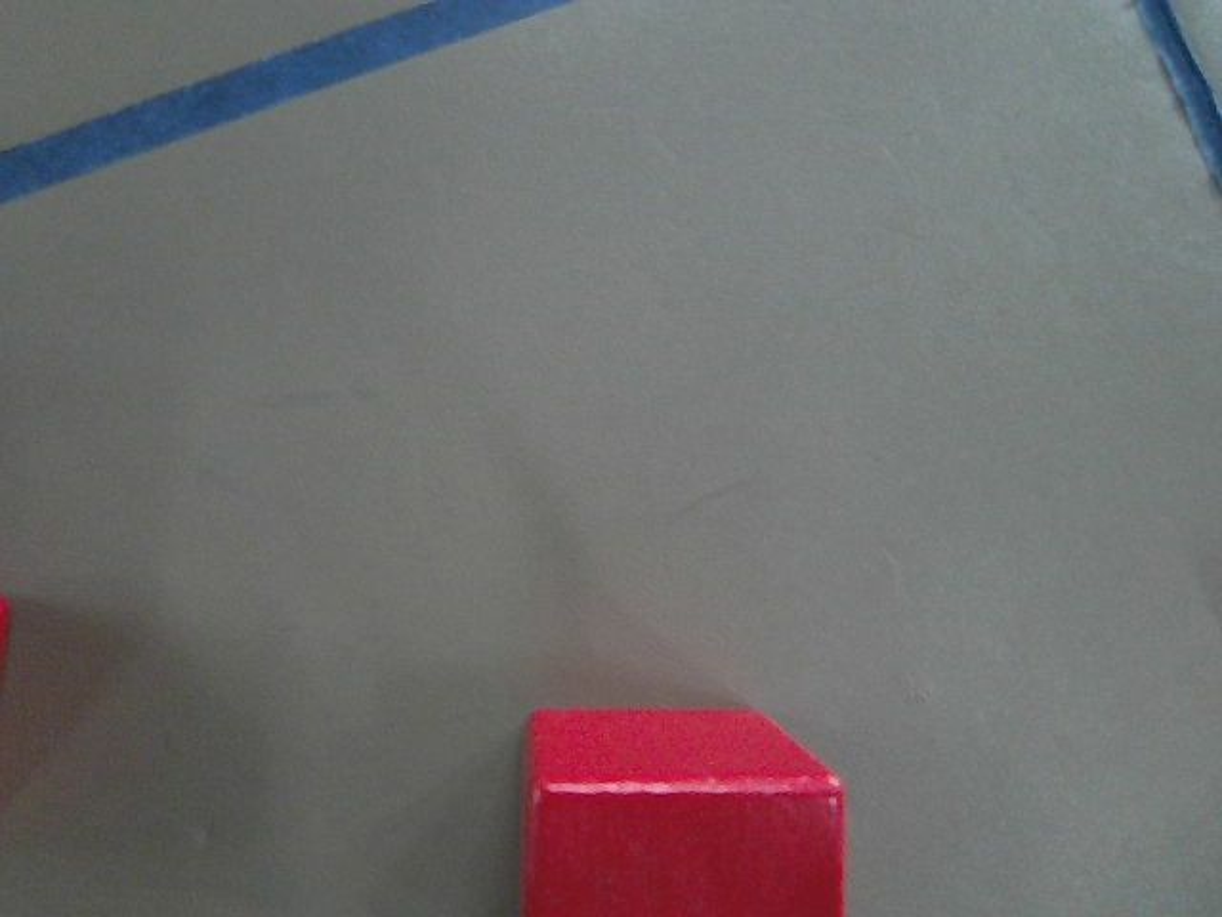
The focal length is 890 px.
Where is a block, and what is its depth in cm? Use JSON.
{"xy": [663, 812], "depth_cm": 13.5}
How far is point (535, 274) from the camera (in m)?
0.19
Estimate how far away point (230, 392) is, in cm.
18.2
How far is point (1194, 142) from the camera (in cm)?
20.5
